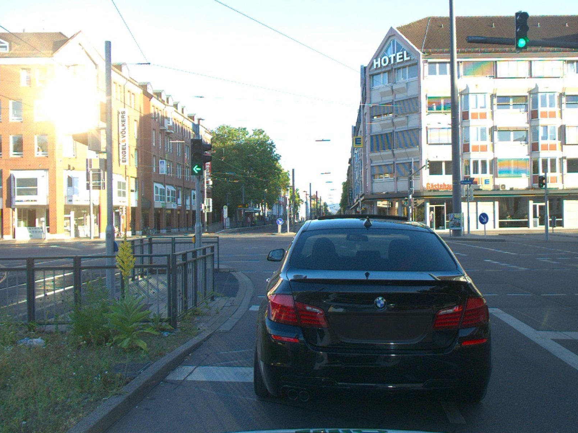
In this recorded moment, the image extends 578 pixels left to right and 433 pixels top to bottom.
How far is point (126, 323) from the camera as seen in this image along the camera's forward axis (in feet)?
21.6

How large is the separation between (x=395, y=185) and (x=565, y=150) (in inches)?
660

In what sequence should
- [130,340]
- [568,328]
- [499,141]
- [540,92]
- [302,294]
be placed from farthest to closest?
1. [499,141]
2. [540,92]
3. [568,328]
4. [130,340]
5. [302,294]

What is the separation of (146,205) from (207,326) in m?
68.0

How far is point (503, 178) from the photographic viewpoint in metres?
56.1

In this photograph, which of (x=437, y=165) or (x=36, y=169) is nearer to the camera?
(x=36, y=169)

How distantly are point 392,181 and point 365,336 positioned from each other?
56.0 m

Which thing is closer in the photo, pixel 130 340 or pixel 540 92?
pixel 130 340

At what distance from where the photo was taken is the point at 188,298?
24.5 feet

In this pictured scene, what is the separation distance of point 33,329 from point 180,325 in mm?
1887

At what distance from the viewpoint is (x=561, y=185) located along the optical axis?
2199 inches

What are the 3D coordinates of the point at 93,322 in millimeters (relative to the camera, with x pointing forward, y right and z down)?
(7004, -2314, 1194)

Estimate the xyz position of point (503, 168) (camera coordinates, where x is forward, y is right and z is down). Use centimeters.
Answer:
(5596, 2087, -446)

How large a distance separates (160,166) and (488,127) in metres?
42.7

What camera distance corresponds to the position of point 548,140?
55.7 metres

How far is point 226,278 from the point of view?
1390cm

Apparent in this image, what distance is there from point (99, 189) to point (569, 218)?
46.0m

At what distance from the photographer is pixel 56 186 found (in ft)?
189

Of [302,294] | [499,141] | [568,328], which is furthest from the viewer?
[499,141]

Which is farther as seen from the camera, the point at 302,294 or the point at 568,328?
the point at 568,328

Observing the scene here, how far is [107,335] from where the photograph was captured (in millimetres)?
7046

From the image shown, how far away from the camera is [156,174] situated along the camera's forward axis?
7733cm

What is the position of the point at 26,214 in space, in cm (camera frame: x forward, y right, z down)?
(6260, -2763, -16)
